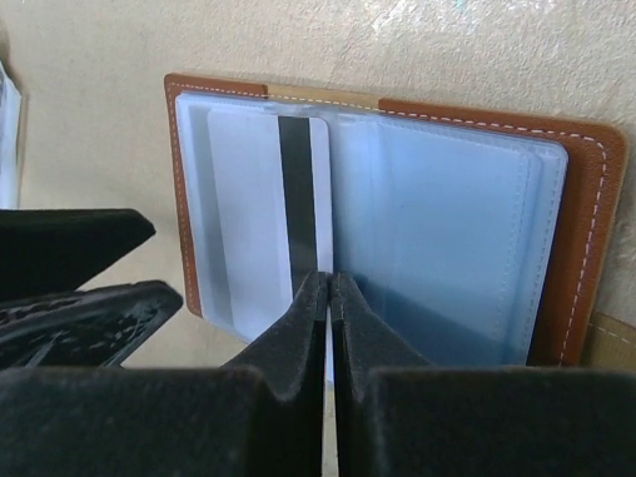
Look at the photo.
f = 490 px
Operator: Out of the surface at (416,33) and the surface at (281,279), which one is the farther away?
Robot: The surface at (281,279)
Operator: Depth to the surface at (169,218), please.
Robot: 8.8 in
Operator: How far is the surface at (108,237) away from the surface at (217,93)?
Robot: 2.5 in
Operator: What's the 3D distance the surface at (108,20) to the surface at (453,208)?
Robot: 7.0 in
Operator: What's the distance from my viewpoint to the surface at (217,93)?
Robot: 6.7 in
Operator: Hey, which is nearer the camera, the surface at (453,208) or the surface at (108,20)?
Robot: The surface at (453,208)
